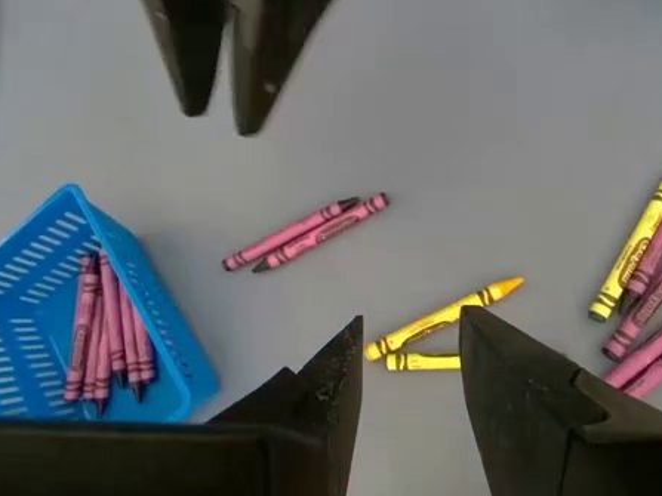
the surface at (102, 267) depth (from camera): 31.4 cm
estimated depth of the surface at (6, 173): 37.7 cm
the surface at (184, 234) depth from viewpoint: 31.8 cm
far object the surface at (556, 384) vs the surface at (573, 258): the surface at (573, 258)
